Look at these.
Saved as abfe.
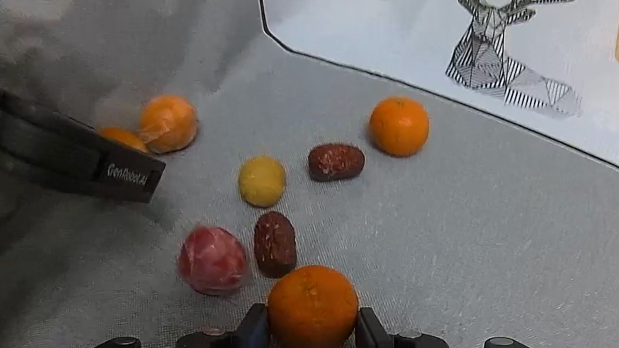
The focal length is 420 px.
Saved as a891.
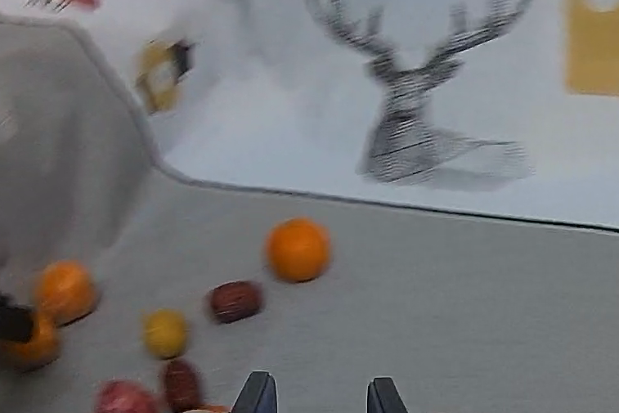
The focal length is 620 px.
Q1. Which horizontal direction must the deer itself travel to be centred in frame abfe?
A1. Left.

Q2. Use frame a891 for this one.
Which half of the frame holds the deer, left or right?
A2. Right.

